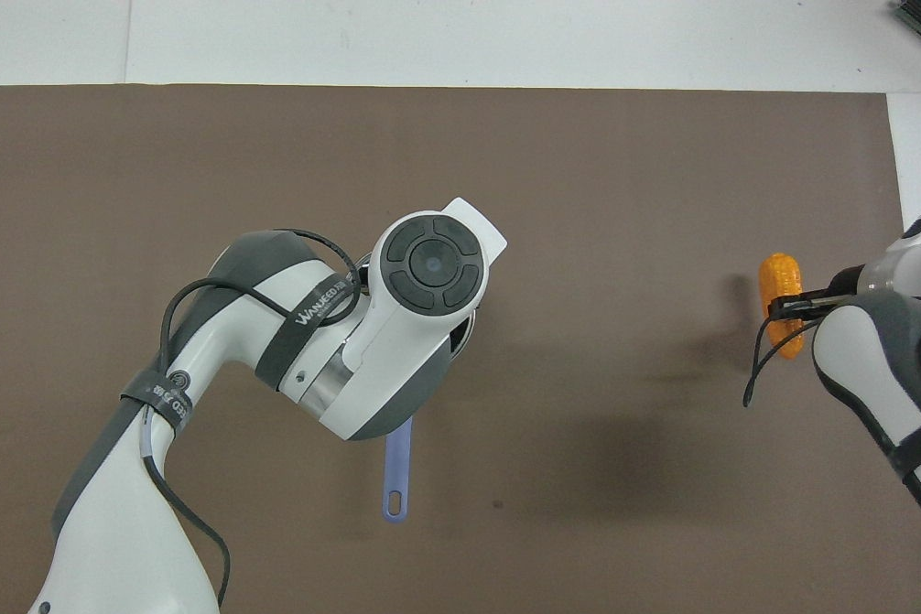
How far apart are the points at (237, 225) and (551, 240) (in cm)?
45.1
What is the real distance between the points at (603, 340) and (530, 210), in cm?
21.4
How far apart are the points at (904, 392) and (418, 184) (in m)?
0.61
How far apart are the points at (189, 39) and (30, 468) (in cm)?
65.4
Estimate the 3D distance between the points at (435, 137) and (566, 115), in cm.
19.7
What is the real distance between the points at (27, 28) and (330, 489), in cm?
82.0
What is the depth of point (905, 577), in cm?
84.8
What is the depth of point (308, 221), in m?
0.90
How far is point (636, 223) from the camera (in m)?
0.90
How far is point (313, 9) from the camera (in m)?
0.95
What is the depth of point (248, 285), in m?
0.44
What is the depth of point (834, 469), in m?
0.86
